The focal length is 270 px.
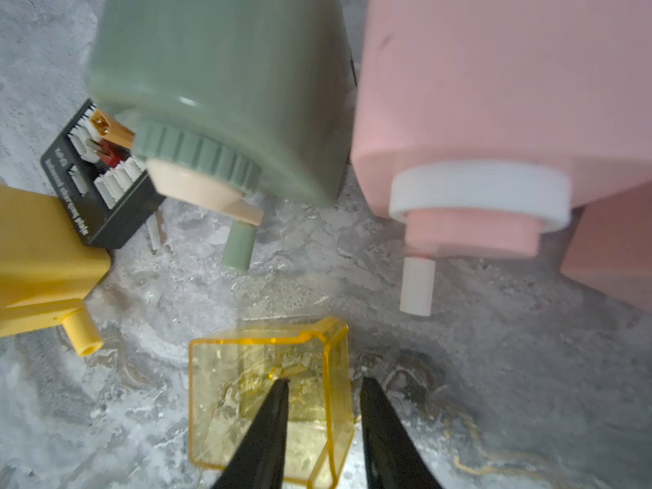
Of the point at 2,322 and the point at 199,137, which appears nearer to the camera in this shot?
the point at 199,137

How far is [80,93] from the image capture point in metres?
0.178

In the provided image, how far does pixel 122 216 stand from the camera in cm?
14.5

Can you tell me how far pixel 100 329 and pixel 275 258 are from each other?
0.113 metres

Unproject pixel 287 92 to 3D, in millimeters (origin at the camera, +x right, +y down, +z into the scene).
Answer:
(-10, -36, 68)

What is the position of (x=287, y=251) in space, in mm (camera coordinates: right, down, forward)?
(-19, 3, 133)

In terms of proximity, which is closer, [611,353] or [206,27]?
[206,27]

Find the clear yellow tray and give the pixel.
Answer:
[237, 389]

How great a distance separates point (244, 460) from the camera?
0.063m

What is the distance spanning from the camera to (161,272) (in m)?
0.151

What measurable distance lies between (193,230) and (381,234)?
0.099m

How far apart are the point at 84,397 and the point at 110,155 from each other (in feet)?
0.412

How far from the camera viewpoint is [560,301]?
10.4cm

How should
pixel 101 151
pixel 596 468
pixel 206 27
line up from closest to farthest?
pixel 206 27, pixel 596 468, pixel 101 151

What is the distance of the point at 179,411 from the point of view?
139 millimetres

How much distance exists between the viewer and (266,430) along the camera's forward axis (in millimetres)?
71

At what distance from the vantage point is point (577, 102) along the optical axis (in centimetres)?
4.5

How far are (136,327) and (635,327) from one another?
22.1 centimetres
